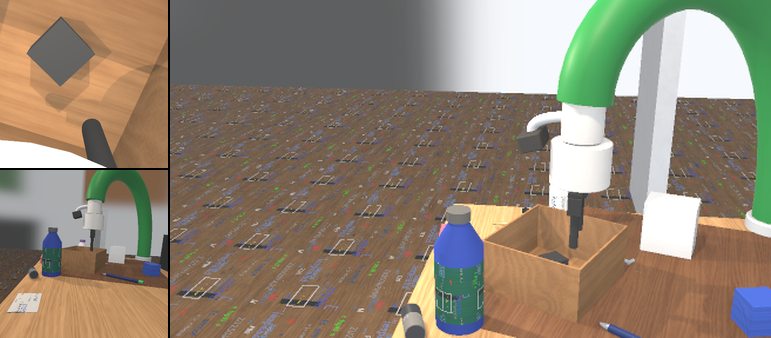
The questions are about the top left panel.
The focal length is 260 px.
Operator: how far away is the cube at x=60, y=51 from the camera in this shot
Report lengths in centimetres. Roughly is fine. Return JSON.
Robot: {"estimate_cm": 16}
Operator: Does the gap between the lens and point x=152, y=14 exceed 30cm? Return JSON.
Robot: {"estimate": false}
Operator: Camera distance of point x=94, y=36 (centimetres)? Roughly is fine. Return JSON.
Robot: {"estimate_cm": 19}
